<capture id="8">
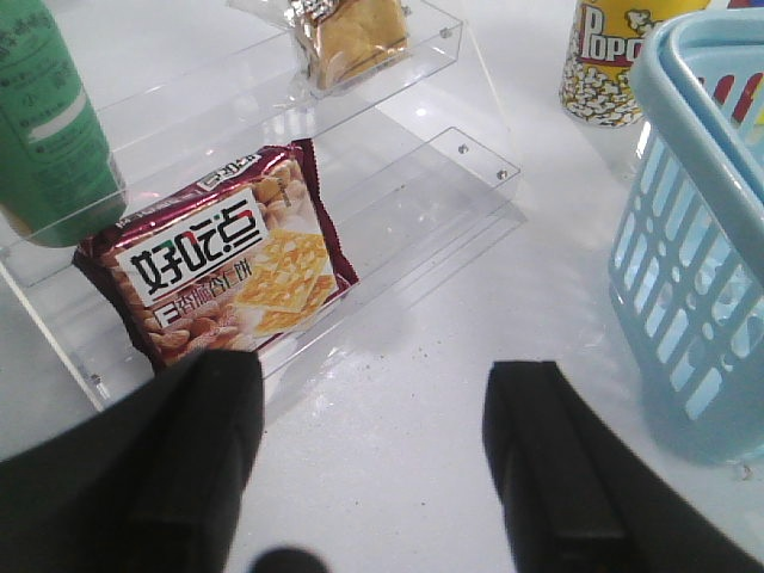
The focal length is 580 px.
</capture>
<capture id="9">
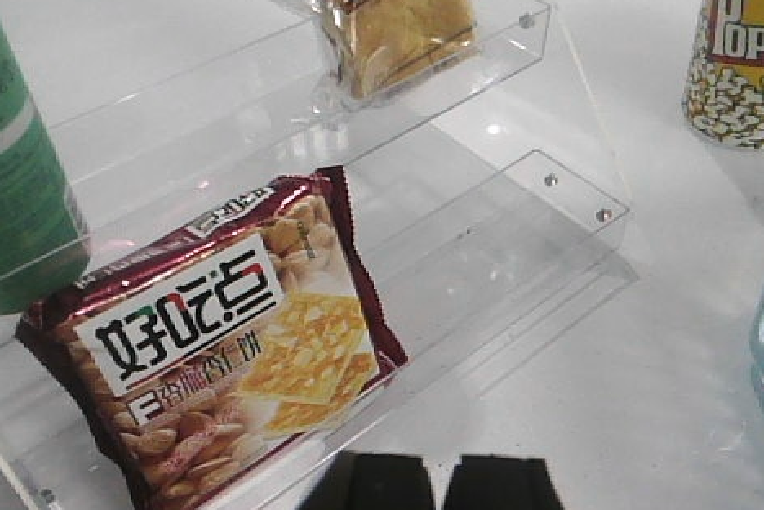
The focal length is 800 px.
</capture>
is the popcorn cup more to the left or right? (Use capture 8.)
right
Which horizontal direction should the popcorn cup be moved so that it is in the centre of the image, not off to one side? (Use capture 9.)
left
